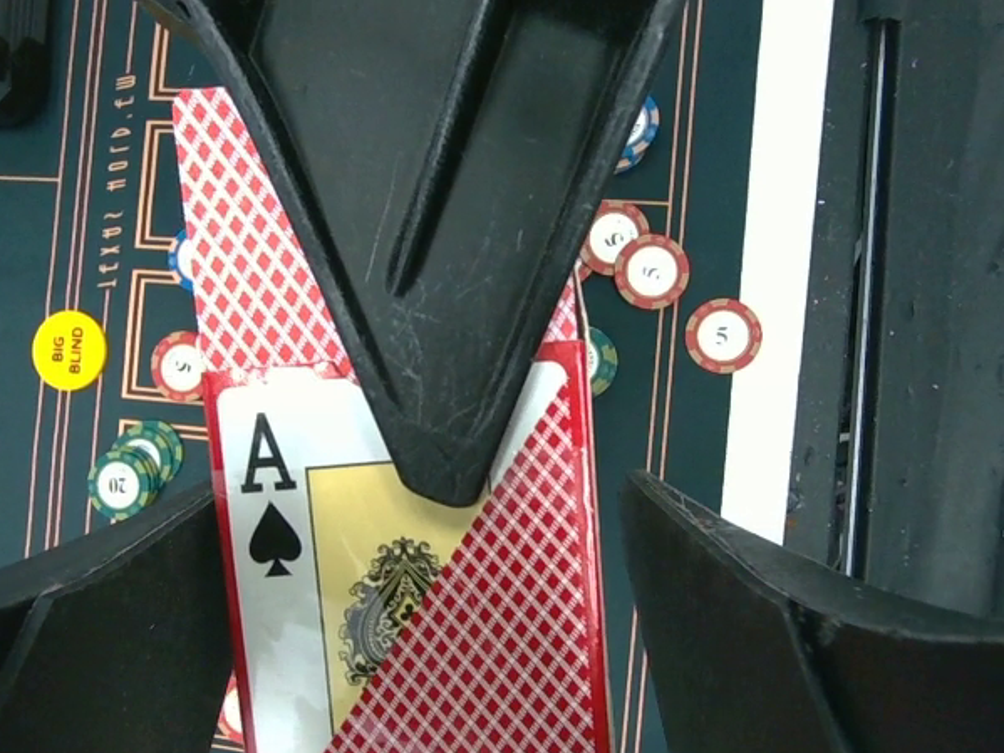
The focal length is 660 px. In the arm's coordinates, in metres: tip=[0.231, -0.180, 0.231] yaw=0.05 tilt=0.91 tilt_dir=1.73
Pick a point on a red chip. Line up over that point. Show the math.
Red chip: at (652, 274)
Where the gripper would land: (442, 482)
Error right in the image ≈ 0.074 m
Error up in the image ≈ 0.093 m
Image right, in the arm's axes = (cos(yaw), sin(yaw)) = (cos(0.05), sin(0.05)) = (0.999, 0.050)
Image up, in the arm's axes = (-sin(yaw), cos(yaw)) = (-0.050, 0.999)
Move = error right * image right + error up * image up = 0.074 * (0.999, 0.050) + 0.093 * (-0.050, 0.999) = (0.069, 0.097) m
Goal = tip + move = (0.231, -0.180) + (0.069, 0.097) = (0.300, -0.083) m
Distance to move = sqrt(0.069^2 + 0.097^2) = 0.119 m
Lined up to begin with (within 0.02 m)? 0.119 >= 0.02, so no
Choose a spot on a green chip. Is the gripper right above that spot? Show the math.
Green chip: at (123, 482)
Where the gripper would land: (442, 482)
Error right in the image ≈ -0.225 m
Error up in the image ≈ -0.023 m
Image right, in the arm's axes = (cos(yaw), sin(yaw)) = (cos(0.05), sin(0.05)) = (0.999, 0.050)
Image up, in the arm's axes = (-sin(yaw), cos(yaw)) = (-0.050, 0.999)
Move = error right * image right + error up * image up = -0.225 * (0.999, 0.050) + (-0.023) * (-0.050, 0.999) = (-0.224, -0.034) m
Goal = tip + move = (0.231, -0.180) + (-0.224, -0.034) = (0.007, -0.214) m
Distance to move = sqrt((-0.224)^2 + (-0.034)^2) = 0.227 m
Lined up (within 0.02 m)? 0.227 >= 0.02, so no
